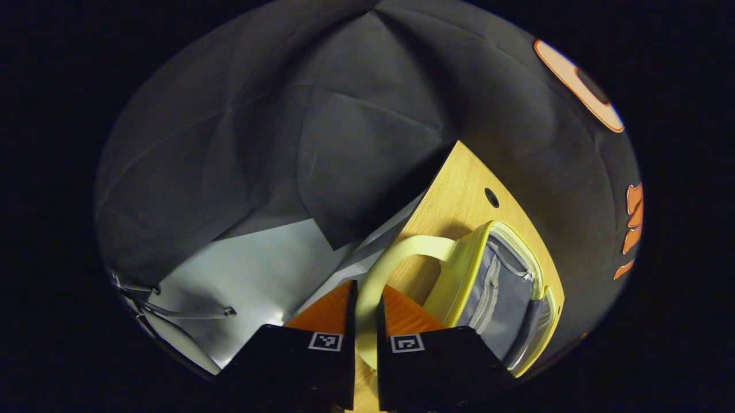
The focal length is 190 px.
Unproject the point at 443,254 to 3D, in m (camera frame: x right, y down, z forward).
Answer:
(0.073, 0.048, 0.160)

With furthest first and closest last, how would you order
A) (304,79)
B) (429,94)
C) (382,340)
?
(429,94) → (304,79) → (382,340)

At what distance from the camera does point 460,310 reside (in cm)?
9.9

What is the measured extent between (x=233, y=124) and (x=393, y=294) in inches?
17.07

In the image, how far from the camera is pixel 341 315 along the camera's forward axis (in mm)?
90

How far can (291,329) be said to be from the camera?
0.065 m

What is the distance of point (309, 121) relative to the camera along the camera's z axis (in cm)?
41.7

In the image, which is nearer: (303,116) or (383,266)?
(383,266)

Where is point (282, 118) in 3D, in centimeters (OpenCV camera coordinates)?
(-20.5, -25.6, 36.5)

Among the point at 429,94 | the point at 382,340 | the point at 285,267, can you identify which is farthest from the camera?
the point at 285,267

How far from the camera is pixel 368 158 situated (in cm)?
53.0

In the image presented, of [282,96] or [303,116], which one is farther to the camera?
[303,116]

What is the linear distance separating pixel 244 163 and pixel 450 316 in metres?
0.524

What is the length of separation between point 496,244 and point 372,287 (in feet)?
0.629

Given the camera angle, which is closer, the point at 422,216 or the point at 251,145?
the point at 422,216

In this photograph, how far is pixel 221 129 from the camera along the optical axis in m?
0.254

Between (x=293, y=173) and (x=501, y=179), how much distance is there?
657 mm

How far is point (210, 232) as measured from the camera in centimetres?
48.4

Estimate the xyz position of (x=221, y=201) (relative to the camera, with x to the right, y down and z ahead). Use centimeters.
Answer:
(-42.2, -3.0, 41.2)

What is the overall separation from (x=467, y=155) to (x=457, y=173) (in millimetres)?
140

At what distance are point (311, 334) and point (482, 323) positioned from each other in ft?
0.654

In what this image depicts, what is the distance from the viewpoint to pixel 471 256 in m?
0.134

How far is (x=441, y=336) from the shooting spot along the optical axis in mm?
61
